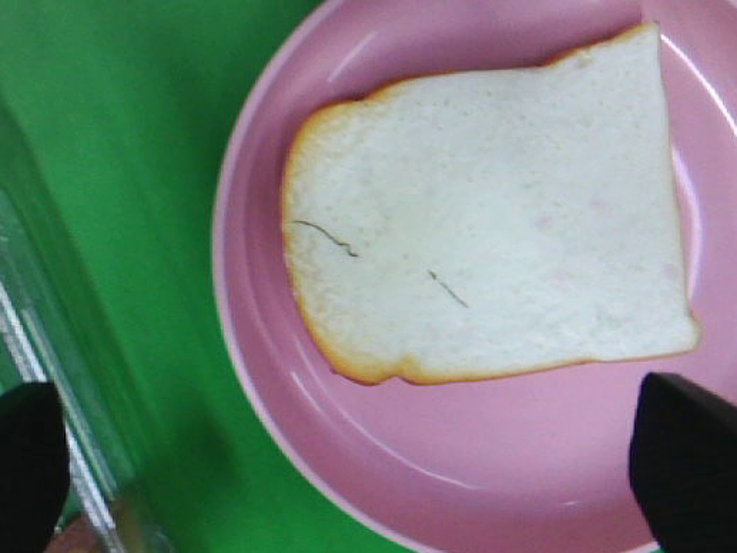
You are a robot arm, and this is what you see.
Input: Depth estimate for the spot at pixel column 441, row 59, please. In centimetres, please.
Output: 24.1 cm
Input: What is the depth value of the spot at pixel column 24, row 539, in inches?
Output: 4.2 in
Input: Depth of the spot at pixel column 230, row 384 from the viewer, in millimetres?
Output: 266 mm
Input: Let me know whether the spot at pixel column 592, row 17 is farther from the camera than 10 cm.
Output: yes
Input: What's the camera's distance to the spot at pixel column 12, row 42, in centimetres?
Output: 24.0 cm
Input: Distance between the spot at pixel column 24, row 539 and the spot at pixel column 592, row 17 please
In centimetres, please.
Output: 22.3 cm
